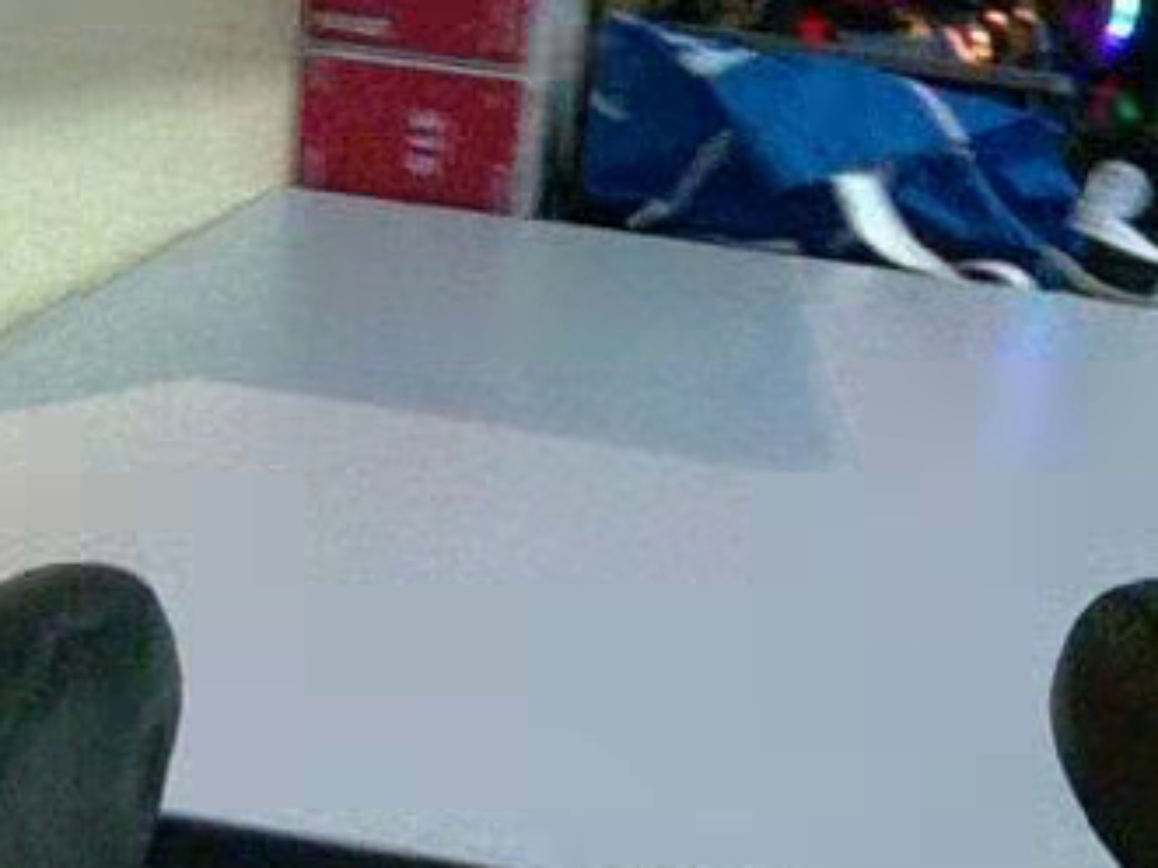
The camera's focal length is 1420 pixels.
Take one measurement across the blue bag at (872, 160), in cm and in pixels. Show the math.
True span ~ 37.6 cm
Opposite edges: (586, 117), (1077, 192)
Span in pixels = sqrt((1077 - 586)**2 + (192 - 117)**2) = 497 px
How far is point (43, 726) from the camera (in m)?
0.076
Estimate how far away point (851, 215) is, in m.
0.979
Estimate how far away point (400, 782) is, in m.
0.280
